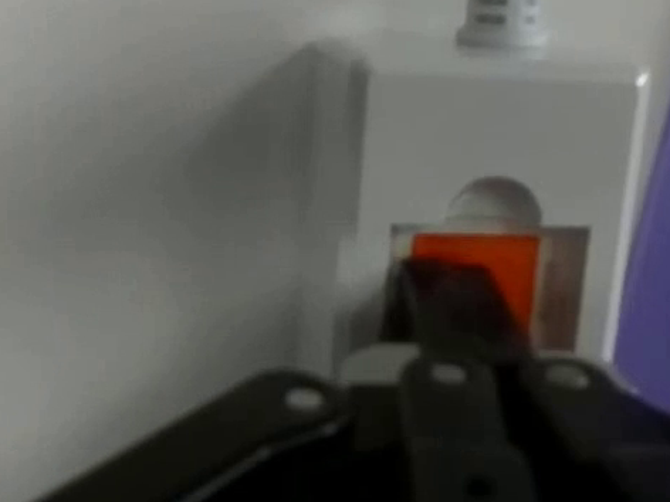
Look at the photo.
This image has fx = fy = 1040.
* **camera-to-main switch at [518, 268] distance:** 17.4 centimetres
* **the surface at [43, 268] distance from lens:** 19.9 centimetres
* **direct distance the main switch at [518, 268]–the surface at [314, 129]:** 4.9 centimetres
